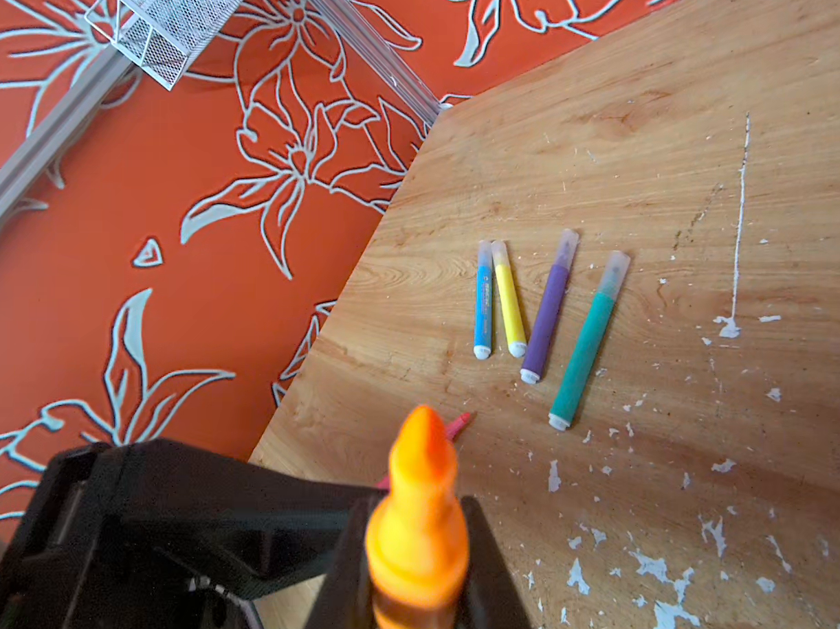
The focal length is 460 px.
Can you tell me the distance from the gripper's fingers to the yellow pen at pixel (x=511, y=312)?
That's about 0.328 m.
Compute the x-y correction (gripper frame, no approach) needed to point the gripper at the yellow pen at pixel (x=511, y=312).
In the gripper's own frame, pointing the fingers straight at the yellow pen at pixel (x=511, y=312) calls for a shift of 0.089 m to the right and 0.138 m down.
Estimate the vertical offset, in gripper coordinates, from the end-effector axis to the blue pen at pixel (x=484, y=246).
The up/down offset of the blue pen at pixel (x=484, y=246) from the tool axis, in the end effector's frame, is 0.126 m down.
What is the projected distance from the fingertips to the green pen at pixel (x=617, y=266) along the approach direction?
About 0.251 m along the axis.
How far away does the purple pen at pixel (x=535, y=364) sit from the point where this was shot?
About 0.360 m from the camera.
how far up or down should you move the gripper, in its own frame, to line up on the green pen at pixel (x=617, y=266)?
The TCP, moving up or down in the tool frame to center on the green pen at pixel (x=617, y=266), needs to go 0.078 m down.
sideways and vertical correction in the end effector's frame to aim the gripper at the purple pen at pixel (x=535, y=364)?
To center the purple pen at pixel (x=535, y=364) on the tool axis, the gripper moves 0.096 m to the right and 0.144 m down.
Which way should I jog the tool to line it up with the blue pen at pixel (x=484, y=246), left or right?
Right, that's it.
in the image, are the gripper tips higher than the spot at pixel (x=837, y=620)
Yes.
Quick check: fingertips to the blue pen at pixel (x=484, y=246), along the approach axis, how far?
The blue pen at pixel (x=484, y=246) is 0.388 m ahead.
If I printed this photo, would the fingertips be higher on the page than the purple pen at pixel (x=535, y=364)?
No.
